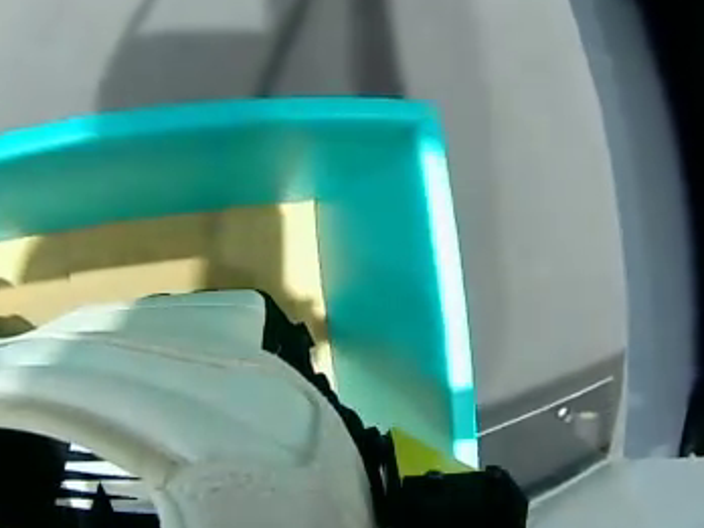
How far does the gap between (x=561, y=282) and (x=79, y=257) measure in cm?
33.6

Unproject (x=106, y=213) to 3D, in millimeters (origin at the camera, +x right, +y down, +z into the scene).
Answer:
(-122, -26, 187)

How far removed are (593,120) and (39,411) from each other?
42.1cm

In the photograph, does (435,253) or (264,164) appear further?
(264,164)

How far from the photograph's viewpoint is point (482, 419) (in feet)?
0.938

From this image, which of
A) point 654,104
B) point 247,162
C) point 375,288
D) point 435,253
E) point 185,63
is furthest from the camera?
point 654,104

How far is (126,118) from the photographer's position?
0.309 feet

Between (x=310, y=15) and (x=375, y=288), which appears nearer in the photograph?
(x=375, y=288)

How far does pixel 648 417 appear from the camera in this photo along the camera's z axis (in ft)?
4.396

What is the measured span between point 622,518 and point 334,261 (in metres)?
0.263

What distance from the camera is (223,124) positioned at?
102 millimetres

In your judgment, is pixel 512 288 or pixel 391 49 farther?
pixel 512 288

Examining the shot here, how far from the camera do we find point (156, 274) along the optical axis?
21.9 centimetres

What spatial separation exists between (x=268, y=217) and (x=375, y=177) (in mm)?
102

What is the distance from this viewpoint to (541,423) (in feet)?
0.997

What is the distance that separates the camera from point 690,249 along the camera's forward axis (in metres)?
1.452

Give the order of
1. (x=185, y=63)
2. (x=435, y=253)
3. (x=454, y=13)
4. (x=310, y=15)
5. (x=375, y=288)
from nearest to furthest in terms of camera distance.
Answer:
(x=435, y=253) < (x=375, y=288) < (x=185, y=63) < (x=310, y=15) < (x=454, y=13)

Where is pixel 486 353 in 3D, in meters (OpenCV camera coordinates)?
(0.094, 0.063, 0.287)

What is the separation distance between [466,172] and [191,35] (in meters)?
0.205

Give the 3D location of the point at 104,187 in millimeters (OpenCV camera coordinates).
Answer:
(-93, -29, 140)

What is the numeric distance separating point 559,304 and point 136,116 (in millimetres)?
315

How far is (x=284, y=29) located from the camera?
247 millimetres

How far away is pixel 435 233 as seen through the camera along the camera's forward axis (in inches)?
4.70
